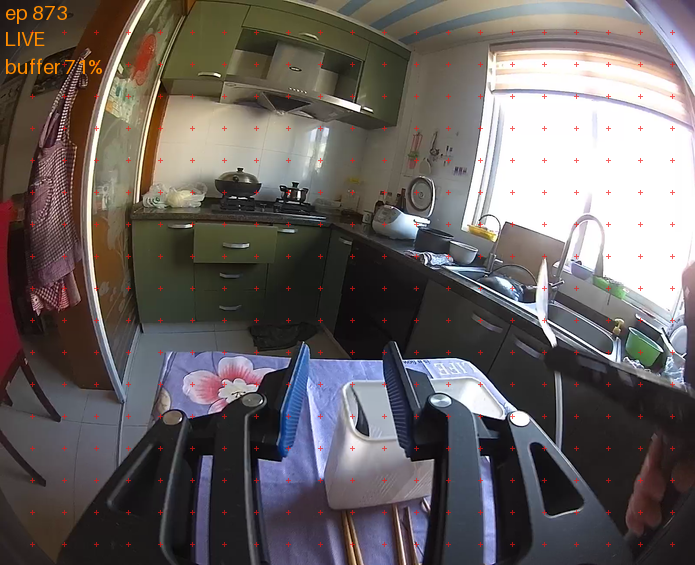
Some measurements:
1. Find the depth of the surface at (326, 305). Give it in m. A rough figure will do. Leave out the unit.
1.8
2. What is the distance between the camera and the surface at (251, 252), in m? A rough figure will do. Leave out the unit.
1.4
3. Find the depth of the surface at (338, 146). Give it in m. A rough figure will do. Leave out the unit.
2.1
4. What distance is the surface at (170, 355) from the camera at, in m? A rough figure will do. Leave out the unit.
0.4
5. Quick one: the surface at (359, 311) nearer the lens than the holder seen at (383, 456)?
No.
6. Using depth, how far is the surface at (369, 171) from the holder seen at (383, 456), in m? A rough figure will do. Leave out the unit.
2.3
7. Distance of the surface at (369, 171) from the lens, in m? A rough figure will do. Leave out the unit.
2.2
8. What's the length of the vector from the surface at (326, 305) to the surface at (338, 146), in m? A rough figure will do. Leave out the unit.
1.4
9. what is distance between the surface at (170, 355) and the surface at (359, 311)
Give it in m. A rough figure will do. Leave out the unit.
1.2
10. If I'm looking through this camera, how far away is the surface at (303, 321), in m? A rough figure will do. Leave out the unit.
1.9
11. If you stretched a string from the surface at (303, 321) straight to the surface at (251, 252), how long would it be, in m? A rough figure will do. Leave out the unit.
0.7
